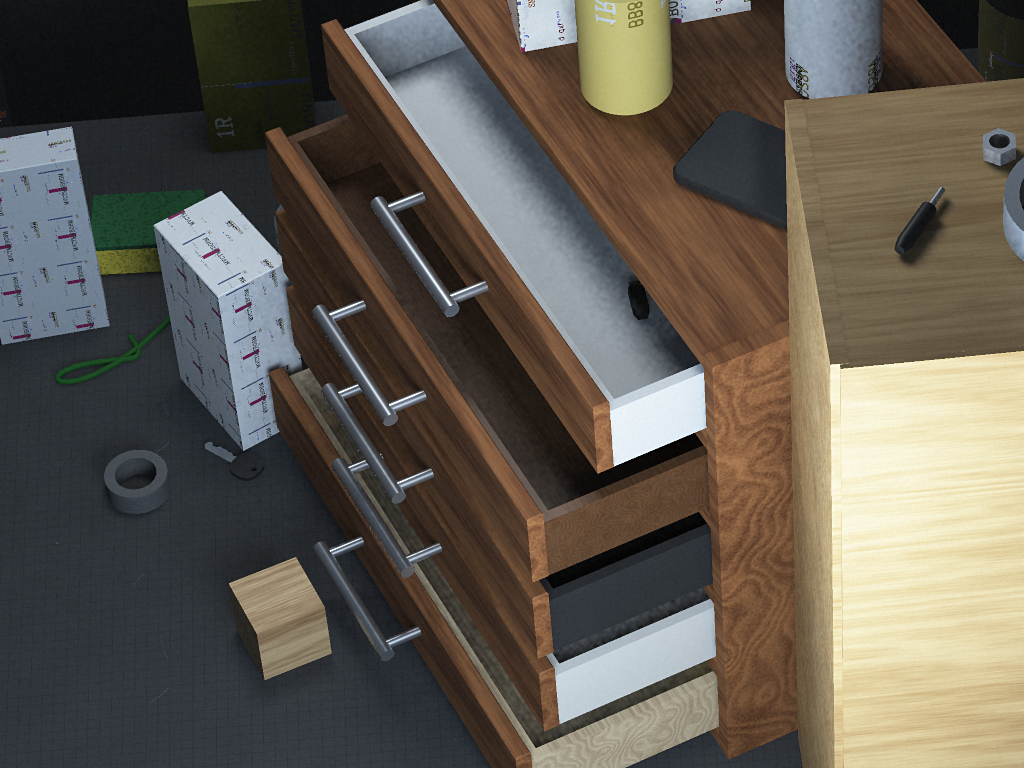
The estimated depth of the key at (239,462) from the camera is 3.23 m.
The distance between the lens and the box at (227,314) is 3.13 m.
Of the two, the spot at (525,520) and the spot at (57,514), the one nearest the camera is the spot at (525,520).
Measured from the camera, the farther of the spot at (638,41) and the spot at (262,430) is the spot at (262,430).
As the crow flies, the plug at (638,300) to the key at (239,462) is 0.50 m.
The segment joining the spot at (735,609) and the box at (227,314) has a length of 0.48 m.
